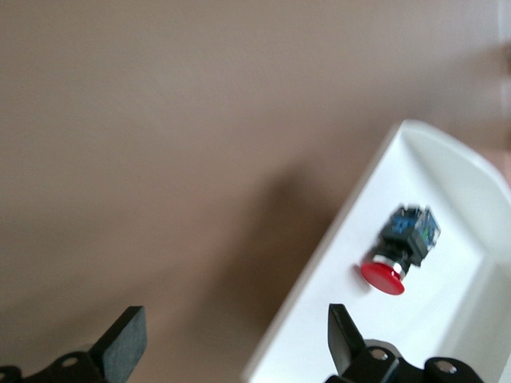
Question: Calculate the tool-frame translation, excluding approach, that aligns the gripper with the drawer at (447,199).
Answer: right by 8.7 in, up by 1.6 in

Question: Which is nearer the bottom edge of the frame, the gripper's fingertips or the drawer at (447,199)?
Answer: the gripper's fingertips

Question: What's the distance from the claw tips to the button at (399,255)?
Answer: 7.6 in

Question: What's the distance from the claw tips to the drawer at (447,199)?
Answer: 11.4 in

